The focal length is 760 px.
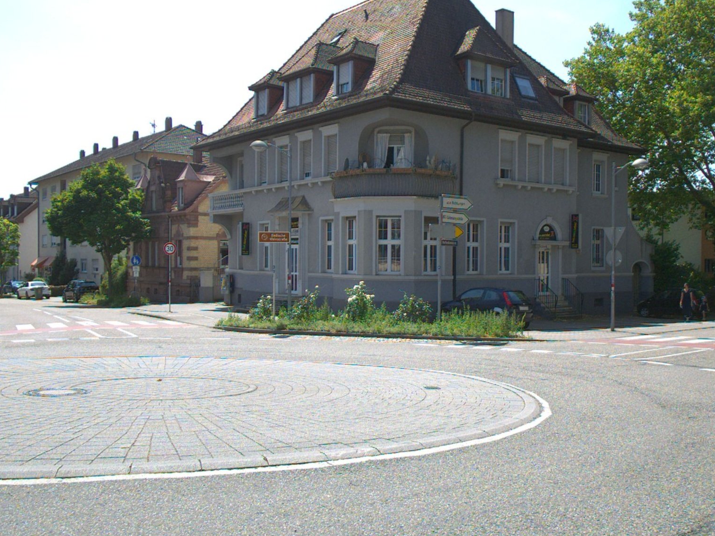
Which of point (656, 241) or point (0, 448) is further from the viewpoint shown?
point (656, 241)

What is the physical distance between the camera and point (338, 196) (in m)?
31.1

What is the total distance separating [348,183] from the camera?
30.5m

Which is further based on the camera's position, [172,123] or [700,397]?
[172,123]

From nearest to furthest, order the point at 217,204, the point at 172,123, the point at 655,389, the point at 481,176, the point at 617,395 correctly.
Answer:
the point at 617,395, the point at 655,389, the point at 481,176, the point at 217,204, the point at 172,123

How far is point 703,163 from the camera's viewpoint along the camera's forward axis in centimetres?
4726

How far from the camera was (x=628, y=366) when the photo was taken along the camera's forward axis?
46.6ft

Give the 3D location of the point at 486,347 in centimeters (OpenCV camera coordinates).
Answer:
(320, 188, 1873)

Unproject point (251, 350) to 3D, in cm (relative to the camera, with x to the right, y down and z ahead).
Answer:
(-238, 177, 1720)

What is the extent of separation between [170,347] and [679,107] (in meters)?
31.6

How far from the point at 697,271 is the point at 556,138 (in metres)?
19.8

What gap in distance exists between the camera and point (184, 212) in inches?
1896

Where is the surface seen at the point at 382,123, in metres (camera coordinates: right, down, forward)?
(0.99, -5.49, 30.27)

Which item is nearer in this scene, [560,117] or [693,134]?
[560,117]

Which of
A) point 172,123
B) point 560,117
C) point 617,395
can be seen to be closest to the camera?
point 617,395

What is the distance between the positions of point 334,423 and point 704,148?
148 feet

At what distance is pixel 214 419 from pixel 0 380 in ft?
15.5

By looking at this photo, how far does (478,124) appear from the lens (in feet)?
106

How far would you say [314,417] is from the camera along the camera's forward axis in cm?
785

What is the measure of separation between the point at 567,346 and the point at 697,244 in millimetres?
35608

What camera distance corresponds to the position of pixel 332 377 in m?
12.0

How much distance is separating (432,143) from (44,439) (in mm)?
25552

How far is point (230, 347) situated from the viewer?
17812 mm
